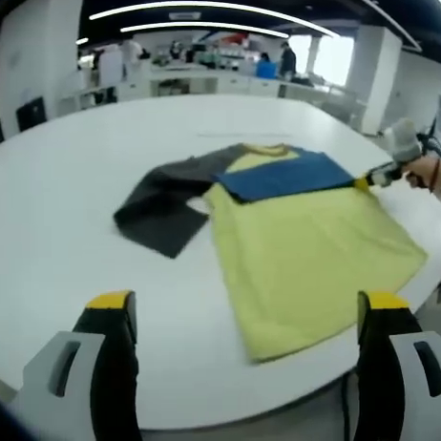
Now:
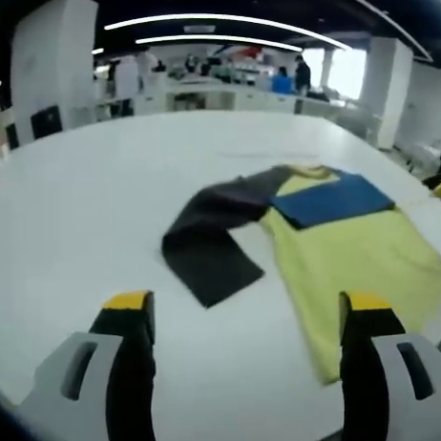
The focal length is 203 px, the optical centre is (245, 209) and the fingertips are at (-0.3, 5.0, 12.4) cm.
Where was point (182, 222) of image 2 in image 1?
[132, 199]
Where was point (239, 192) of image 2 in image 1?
[188, 170]
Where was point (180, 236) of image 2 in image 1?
[129, 211]
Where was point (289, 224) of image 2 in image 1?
[232, 199]
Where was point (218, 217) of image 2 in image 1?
[165, 193]
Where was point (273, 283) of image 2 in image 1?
[207, 255]
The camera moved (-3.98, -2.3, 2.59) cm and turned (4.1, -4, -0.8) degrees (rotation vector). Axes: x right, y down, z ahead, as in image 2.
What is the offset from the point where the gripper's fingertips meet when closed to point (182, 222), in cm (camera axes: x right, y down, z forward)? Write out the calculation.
In image 1: (132, 199)
Lens distortion: too large to triangulate
Estimated depth ≈ 28.7 cm
Right of the camera ≈ -9.2 cm
Down from the camera ≈ 1.9 cm
From the fingertips = (right, down, depth) − fingertips = (-9.2, 1.9, 28.7) − (-0.3, 5.0, 12.4) = (-8.9, -3.1, 16.3) cm
Is that point where the fingertips would close? no
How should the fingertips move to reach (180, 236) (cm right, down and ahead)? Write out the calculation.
In image 1: (129, 211)
Lens distortion: too large to triangulate
Estimated depth ≈ 26.7 cm
Right of the camera ≈ -8.9 cm
Down from the camera ≈ 3.6 cm
From the fingertips = (right, down, depth) − fingertips = (-8.9, 3.6, 26.7) − (-0.3, 5.0, 12.4) = (-8.6, -1.4, 14.3) cm
Is that point where the fingertips would close? no
